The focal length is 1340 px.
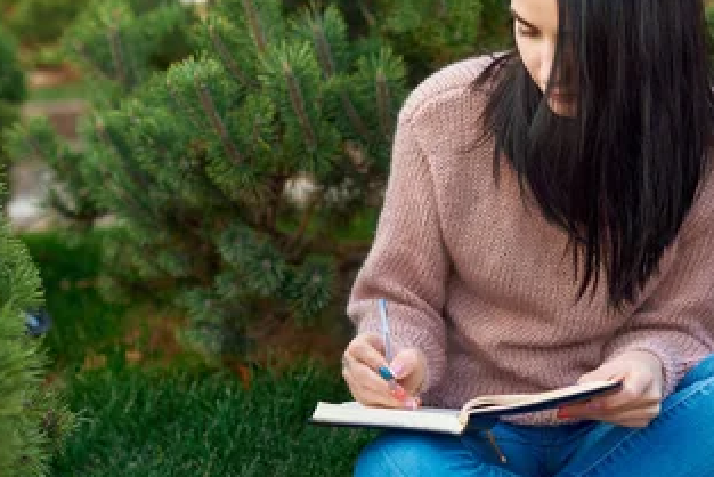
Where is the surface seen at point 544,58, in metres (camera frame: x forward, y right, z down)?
(1.90, 0.27, -0.26)

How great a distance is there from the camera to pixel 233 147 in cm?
272

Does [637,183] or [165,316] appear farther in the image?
[165,316]

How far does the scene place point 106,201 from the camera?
3.03m

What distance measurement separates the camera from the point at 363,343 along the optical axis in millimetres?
1978

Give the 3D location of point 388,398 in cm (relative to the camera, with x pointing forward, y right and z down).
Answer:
(192, 5, 23)

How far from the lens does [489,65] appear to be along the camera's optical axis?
84.9 inches

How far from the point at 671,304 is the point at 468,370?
345 mm

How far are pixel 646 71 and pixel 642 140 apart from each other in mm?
107

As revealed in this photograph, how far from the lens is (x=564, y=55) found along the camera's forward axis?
6.14 ft

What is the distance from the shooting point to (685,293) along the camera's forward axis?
2.14 m

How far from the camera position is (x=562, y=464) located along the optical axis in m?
2.18

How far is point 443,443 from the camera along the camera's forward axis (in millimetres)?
1951

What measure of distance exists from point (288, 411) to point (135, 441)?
32 centimetres

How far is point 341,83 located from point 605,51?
2.87 ft

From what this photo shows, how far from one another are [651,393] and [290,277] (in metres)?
1.22

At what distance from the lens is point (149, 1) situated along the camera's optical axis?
371 cm

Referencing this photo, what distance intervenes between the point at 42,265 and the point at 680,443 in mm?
2463

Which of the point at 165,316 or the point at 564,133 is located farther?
the point at 165,316

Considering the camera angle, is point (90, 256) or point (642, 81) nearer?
point (642, 81)

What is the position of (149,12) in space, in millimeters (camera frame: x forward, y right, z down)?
(3614, -560, -609)

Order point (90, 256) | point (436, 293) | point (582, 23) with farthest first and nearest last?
1. point (90, 256)
2. point (436, 293)
3. point (582, 23)

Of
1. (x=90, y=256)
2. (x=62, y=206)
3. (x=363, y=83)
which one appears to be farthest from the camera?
(x=90, y=256)
